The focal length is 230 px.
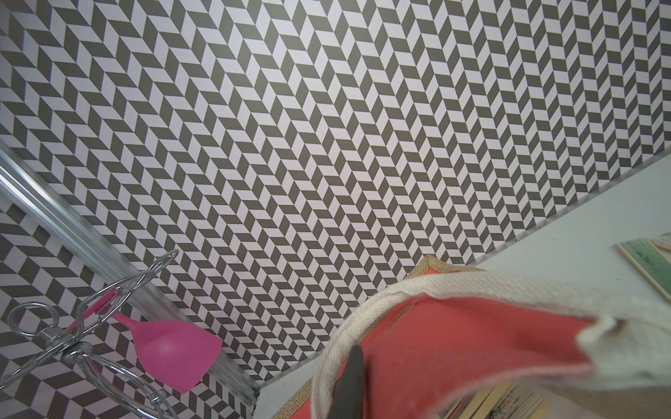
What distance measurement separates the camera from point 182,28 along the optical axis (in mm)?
331

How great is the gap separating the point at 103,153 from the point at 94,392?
1.085ft

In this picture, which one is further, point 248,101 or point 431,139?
point 431,139

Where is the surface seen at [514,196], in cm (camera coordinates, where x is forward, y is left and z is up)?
(48.1, -33.1, 5.3)

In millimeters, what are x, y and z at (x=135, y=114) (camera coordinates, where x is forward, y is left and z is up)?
(355, 331, 156)

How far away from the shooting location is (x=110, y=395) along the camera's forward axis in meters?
0.270

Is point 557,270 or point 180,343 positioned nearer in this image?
point 180,343

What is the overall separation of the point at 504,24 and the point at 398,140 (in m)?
0.232

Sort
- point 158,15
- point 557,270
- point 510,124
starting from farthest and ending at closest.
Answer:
1. point 510,124
2. point 557,270
3. point 158,15

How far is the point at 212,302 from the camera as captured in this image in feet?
1.538

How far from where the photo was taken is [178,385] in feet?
1.096

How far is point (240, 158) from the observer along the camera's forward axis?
0.394 m

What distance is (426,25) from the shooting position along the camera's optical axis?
0.365 meters

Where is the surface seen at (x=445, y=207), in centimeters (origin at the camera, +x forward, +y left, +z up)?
(46.9, -18.3, 3.0)

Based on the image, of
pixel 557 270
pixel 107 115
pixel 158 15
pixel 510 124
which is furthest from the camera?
pixel 510 124

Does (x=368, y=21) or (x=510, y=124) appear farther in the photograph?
(x=510, y=124)

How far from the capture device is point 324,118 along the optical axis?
390 millimetres

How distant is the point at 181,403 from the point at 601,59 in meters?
0.941

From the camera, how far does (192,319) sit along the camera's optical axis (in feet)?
1.560

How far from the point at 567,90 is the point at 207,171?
651mm

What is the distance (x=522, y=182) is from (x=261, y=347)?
64.2 centimetres

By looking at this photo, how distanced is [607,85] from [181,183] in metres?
0.779

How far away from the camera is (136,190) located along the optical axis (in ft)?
1.274
